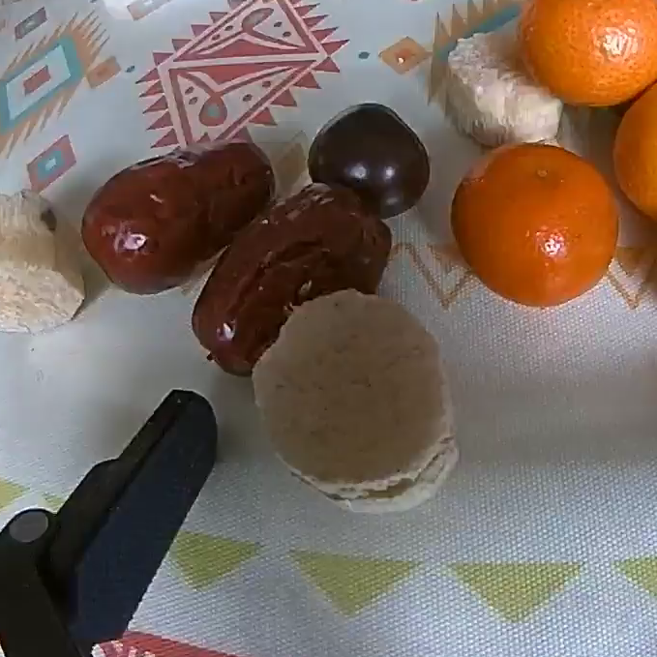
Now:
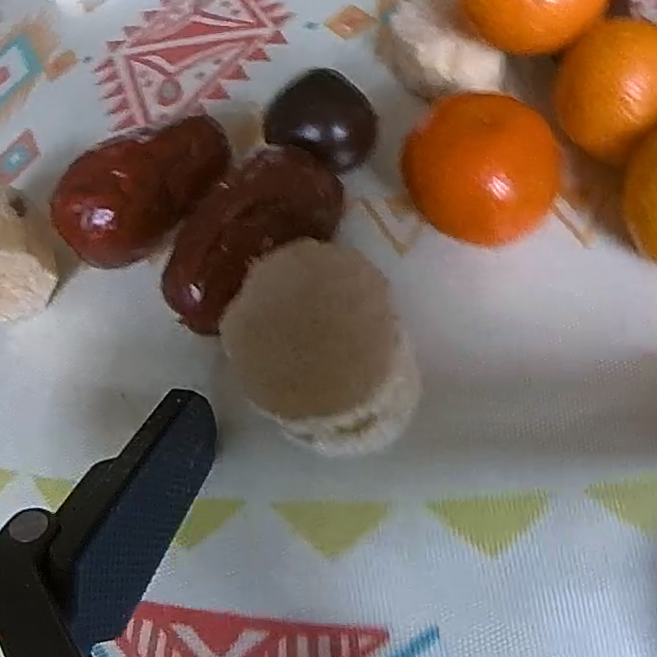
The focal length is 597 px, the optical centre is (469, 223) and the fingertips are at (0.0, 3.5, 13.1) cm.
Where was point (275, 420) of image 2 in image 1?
[304, 477]
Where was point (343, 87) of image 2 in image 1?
[394, 125]
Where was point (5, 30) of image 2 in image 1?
[50, 29]
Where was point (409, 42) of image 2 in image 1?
[467, 83]
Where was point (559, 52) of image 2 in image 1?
[621, 106]
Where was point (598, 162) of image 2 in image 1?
[654, 223]
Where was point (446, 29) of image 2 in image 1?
[505, 72]
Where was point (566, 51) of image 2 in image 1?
[628, 106]
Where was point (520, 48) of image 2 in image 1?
[580, 99]
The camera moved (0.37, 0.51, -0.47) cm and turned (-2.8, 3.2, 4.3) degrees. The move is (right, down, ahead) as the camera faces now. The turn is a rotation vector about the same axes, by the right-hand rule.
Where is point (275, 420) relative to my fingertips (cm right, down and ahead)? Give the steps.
Match in image 1: (304, 477)
Lens distortion: too large to triangulate
Depth by eye ≈ 8.6 cm
Right of the camera ≈ -3.0 cm
Down from the camera ≈ 3.1 cm
Offset = (right, down, depth) − fingertips = (-3.0, 3.1, 8.6) − (0.0, 3.5, 13.1) = (-3.0, -0.4, -4.5) cm
Would closing now pinch that exact spot? maybe
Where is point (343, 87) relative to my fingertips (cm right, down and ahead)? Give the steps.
Match in image 1: (394, 125)
Lens distortion: too large to triangulate
Depth by eye ≈ 13.6 cm
Right of the camera ≈ -3.0 cm
Down from the camera ≈ -3.2 cm
Offset = (right, down, depth) − fingertips = (-3.0, -3.2, 13.6) − (0.0, 3.5, 13.1) = (-3.0, -6.7, 0.5) cm
Would closing now pinch that exact spot? no
